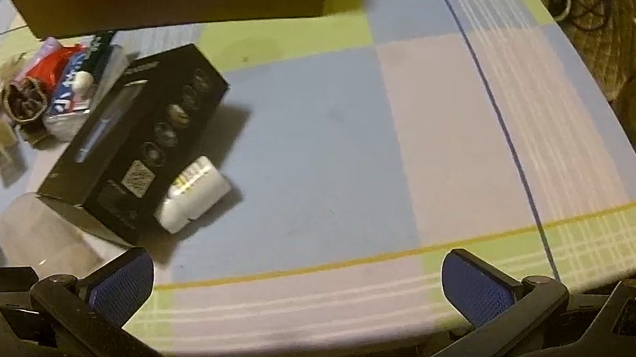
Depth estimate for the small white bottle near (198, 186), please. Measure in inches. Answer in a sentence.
The distance between the lens and the small white bottle near (198, 186) is 10.1 in.
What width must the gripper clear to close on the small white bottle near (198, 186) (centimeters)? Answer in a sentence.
The small white bottle near (198, 186) measures 2.7 cm across.
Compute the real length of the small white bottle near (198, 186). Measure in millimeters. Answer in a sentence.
The physical length of the small white bottle near (198, 186) comes to roughly 47 mm.
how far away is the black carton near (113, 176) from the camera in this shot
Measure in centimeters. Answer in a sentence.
From where the picture was taken, the black carton near (113, 176) is about 22.6 cm away.
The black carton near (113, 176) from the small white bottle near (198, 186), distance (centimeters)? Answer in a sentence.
Between the black carton near (113, 176) and the small white bottle near (198, 186), the distance is 5.3 cm.
